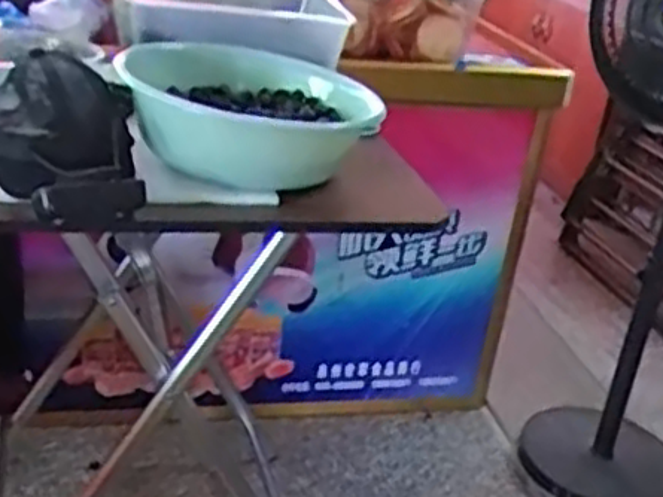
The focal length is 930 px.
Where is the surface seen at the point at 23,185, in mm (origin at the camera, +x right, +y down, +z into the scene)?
(-330, -68, 993)

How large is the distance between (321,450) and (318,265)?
0.360 m

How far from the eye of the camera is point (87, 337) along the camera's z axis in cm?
157.3

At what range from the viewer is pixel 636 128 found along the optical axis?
2443mm

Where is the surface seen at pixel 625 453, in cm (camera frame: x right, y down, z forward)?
(54.9, 38.3, 176.2)

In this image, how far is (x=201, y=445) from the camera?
167.7 cm

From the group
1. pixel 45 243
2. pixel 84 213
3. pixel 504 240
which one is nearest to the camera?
pixel 84 213

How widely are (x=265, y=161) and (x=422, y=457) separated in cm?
89.2

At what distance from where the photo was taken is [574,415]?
5.969 ft

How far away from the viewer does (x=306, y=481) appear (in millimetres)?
1672

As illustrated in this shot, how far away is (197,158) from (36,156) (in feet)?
0.551

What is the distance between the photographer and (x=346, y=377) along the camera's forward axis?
181.7 centimetres

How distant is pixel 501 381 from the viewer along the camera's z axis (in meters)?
1.961

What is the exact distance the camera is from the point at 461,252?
1.761 m

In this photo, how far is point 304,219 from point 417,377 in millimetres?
916

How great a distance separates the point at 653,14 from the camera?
1.401 metres

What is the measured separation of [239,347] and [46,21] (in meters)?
0.662

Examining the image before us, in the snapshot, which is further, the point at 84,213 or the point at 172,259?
the point at 172,259

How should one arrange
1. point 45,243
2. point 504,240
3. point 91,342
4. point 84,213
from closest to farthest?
point 84,213 → point 45,243 → point 91,342 → point 504,240

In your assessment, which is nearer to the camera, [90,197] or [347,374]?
[90,197]

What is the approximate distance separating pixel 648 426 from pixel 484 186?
0.619 meters

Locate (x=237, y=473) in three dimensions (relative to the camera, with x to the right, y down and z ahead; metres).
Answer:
(-0.167, 0.401, 1.656)

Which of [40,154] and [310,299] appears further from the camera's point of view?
[310,299]
